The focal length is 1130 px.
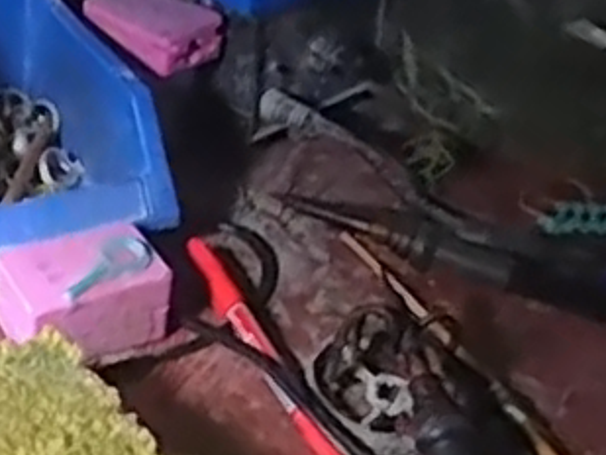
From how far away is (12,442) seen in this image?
37.5 centimetres

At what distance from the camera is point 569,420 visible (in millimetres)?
515

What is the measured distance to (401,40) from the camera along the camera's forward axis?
2.173 ft

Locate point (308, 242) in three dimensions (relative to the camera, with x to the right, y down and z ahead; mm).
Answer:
(2, 8, 590)

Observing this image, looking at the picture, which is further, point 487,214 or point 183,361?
point 487,214

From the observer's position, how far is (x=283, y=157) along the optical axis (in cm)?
65.3

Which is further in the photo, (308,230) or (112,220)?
(308,230)

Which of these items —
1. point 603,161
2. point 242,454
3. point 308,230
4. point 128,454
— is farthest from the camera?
point 603,161

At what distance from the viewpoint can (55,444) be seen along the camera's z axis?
37.4 cm

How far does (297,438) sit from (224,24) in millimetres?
239

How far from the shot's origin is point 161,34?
0.57 metres

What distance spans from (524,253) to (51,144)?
0.845 feet

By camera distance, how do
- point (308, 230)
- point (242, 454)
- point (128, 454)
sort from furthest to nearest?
1. point (308, 230)
2. point (242, 454)
3. point (128, 454)

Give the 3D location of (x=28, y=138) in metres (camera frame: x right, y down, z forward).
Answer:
(-0.147, -0.048, 0.593)

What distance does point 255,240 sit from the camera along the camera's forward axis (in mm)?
578

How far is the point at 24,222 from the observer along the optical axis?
1.651ft

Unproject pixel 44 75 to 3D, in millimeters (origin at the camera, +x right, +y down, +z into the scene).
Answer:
(-142, -84, 608)

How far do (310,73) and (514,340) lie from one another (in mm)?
195

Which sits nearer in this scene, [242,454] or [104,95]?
[242,454]

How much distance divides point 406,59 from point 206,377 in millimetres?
253

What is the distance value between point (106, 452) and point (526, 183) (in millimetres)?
381

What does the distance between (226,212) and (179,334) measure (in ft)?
0.42

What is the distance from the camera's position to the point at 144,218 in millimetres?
527
